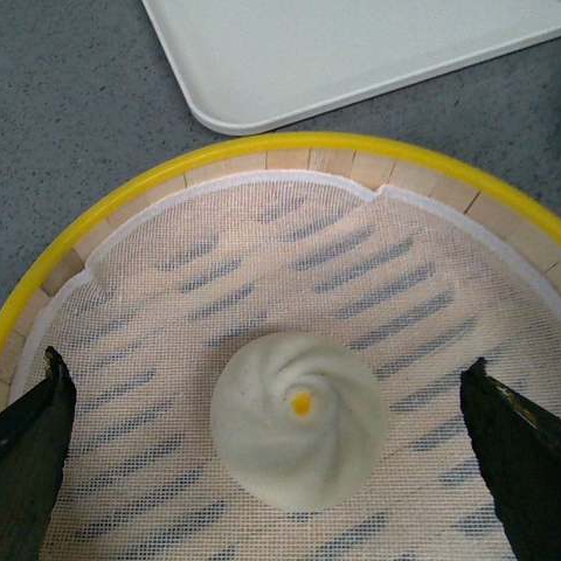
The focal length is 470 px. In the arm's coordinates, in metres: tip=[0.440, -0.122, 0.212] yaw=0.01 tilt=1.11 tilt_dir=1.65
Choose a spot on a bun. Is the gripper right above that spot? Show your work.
Bun: pixel (299, 418)
Going straight down, the gripper lands at: (266, 439)
Gap right in the image ≈ 0.010 m
Gap up in the image ≈ 0.005 m
Image right, in the arm's axes = (cos(yaw), sin(yaw)) = (cos(0.01), sin(0.01)) = (1.000, 0.010)
Image up, in the arm's axes = (-sin(yaw), cos(yaw)) = (-0.010, 1.000)
Move = gap right × image right + gap up × image up = 0.010 × (1.000, 0.010) + 0.005 × (-0.010, 1.000) = (0.010, 0.005) m
Goal = tip + move = (0.440, -0.122) + (0.010, 0.005) = (0.450, -0.117) m
Distance to move = √(0.010² + 0.005²) = 0.011 m
Lined up (within 0.02 m)? 0.011 < 0.02, so yes
